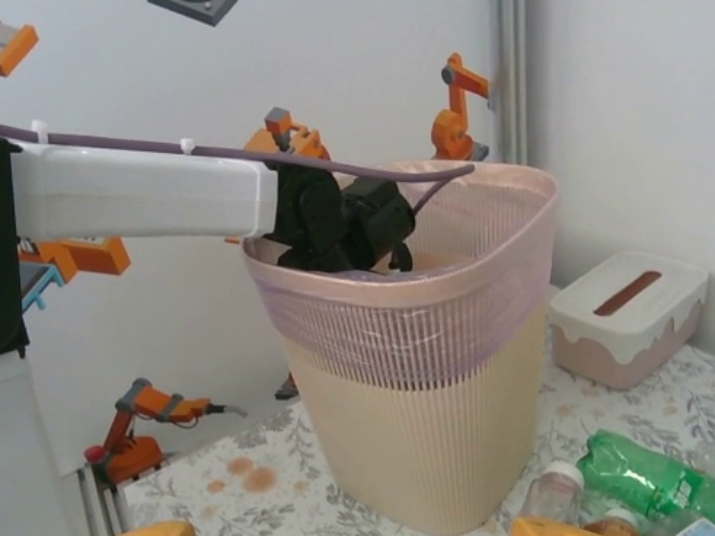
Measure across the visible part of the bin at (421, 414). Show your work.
Actual size ~ 24.0 cm
Edge pixels: (304, 404), (546, 324)
Size in pixels = sqrt((546 - 304)**2 + (404 - 324)**2) = 255 px
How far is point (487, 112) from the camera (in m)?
0.855
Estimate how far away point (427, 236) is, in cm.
64.0
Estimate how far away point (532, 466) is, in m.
0.615
